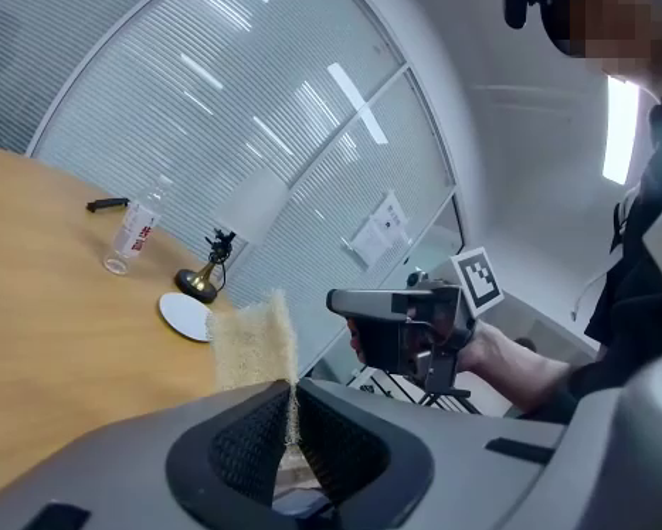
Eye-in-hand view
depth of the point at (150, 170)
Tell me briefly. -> The estimated depth of the point at (150, 170) from the camera is 66 centimetres.
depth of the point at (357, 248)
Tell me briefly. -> The estimated depth of the point at (357, 248) from the camera is 148 centimetres.
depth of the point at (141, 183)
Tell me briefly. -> The estimated depth of the point at (141, 183) from the camera is 66 centimetres.
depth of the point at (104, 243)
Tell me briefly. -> The estimated depth of the point at (104, 243) from the camera is 34 centimetres.
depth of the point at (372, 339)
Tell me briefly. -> The estimated depth of the point at (372, 339) from the camera is 24 centimetres.
